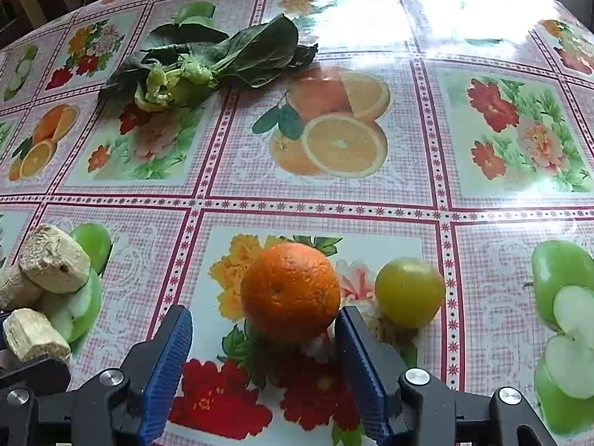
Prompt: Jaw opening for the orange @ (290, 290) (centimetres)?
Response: Approximately 3.3 centimetres

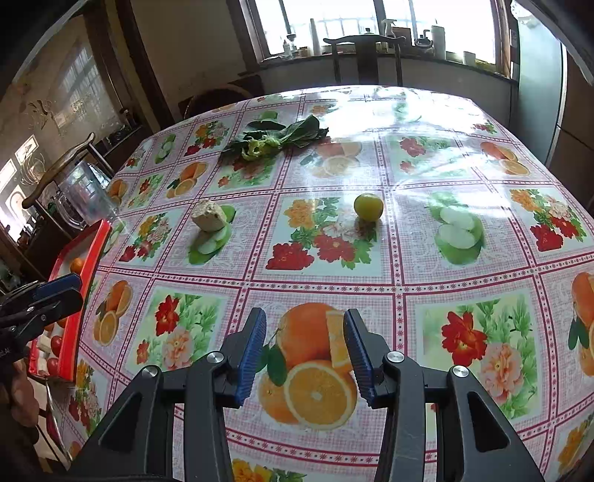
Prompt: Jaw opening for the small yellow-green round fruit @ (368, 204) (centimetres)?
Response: Approximately 2.6 centimetres

